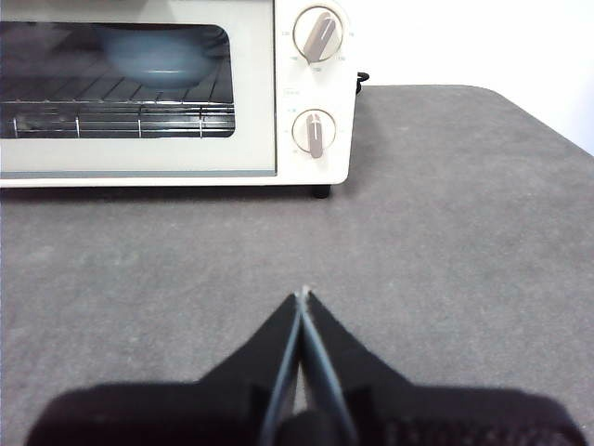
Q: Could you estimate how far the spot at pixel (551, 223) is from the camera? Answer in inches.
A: Its depth is about 15.3in.
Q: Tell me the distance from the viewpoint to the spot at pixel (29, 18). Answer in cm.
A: It's about 28.6cm away.
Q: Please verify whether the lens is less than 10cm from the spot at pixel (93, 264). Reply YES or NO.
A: NO
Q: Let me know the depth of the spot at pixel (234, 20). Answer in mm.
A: Its depth is about 298mm.
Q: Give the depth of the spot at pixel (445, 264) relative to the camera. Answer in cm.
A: Close to 33.3cm.
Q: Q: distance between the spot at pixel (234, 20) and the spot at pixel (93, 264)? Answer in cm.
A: It comes to 20.5cm.
